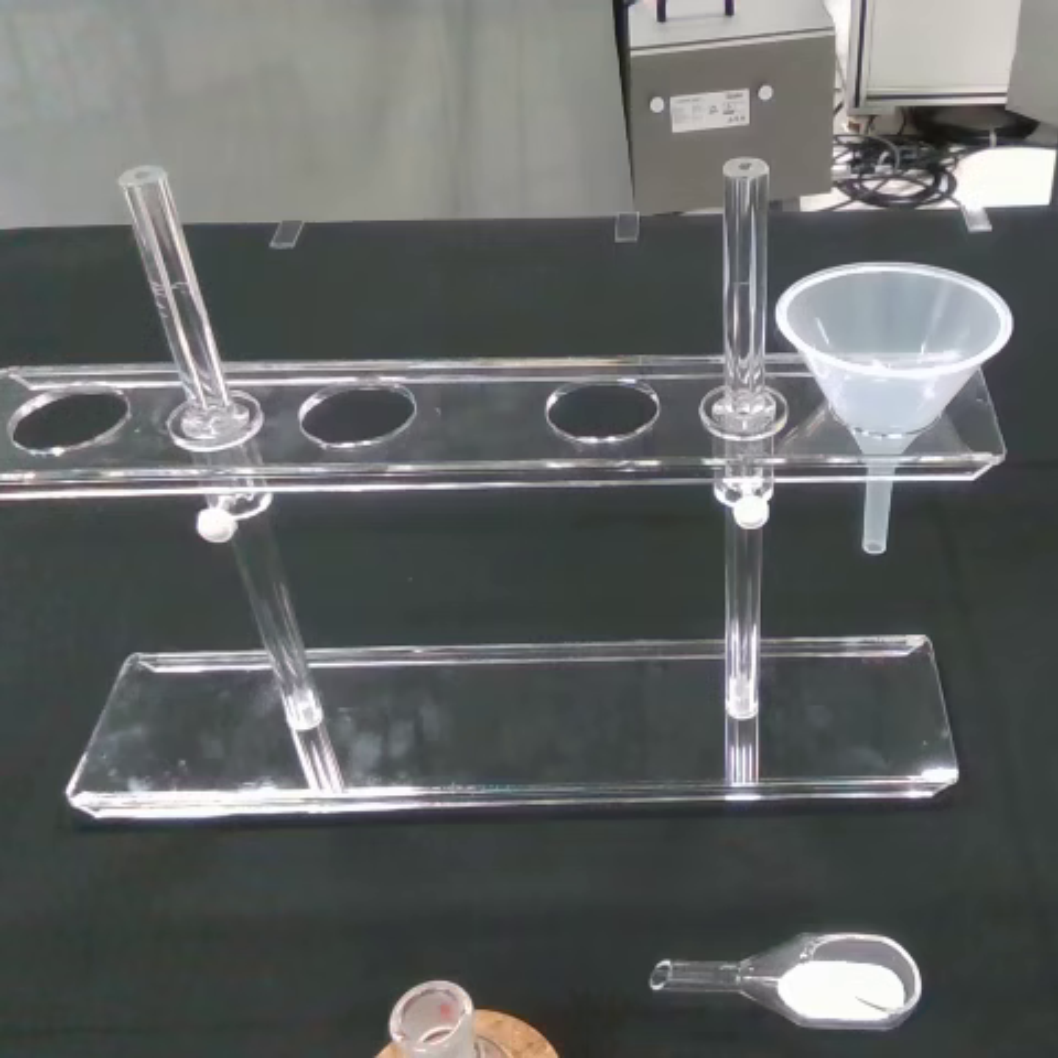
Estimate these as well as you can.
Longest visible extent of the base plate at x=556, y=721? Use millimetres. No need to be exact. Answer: I'd say 406mm.
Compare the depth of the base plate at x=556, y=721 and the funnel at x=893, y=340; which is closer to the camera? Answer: The funnel is closer to the camera.
